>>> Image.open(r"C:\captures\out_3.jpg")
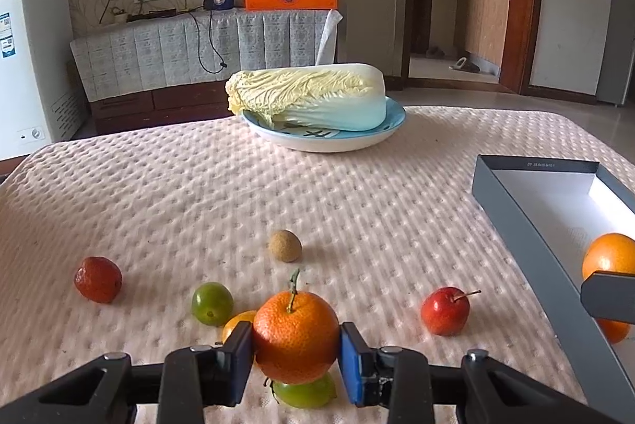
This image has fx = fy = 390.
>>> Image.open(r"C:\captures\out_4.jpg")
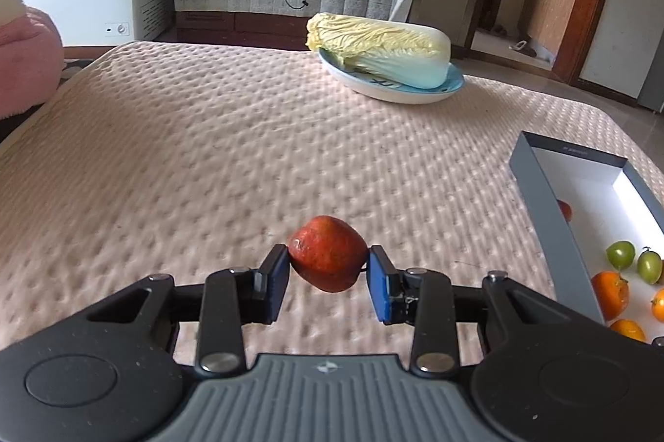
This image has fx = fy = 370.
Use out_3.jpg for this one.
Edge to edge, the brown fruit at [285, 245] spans twenty-five millimetres.
